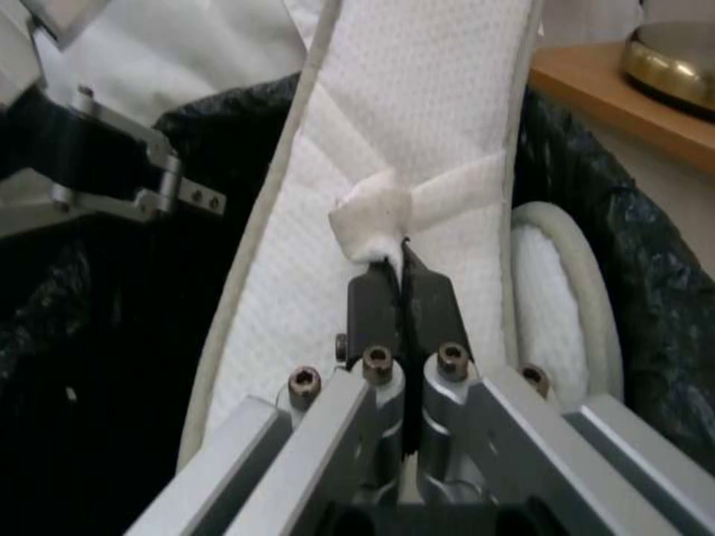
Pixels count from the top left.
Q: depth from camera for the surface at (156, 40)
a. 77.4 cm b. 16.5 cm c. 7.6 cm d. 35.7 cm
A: d
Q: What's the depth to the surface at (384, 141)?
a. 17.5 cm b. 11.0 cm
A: a
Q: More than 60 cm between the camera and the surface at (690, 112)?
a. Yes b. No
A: b
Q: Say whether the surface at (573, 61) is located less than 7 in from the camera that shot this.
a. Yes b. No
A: b
